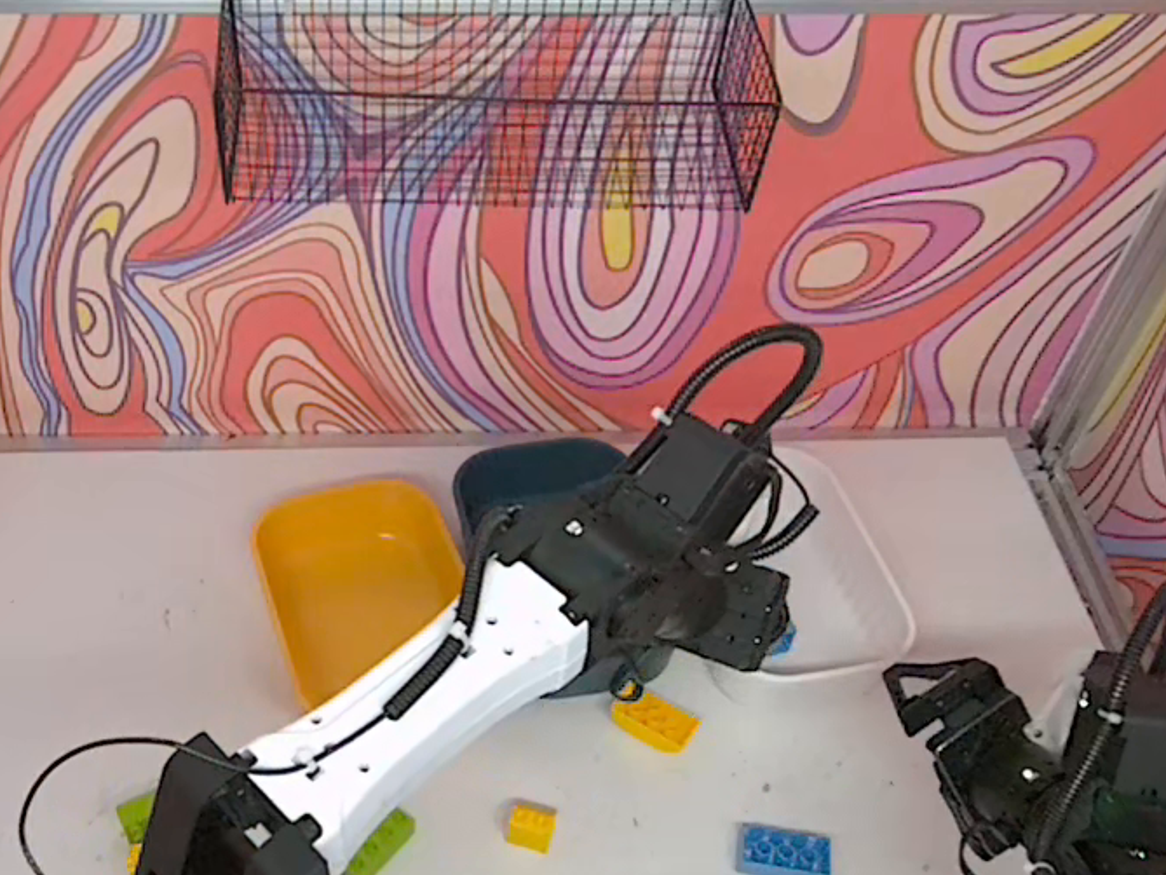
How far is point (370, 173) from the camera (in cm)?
107.9
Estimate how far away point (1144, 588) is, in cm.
115.4
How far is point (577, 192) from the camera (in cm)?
110.3
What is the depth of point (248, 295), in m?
1.170
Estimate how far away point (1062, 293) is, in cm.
117.9
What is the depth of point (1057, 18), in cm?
98.8
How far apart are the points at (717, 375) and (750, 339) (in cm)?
2.6
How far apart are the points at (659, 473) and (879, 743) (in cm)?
44.8
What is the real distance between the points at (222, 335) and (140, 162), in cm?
18.5
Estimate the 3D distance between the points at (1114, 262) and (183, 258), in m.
0.834
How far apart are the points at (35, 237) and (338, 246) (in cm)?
26.6
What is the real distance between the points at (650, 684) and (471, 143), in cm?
47.2
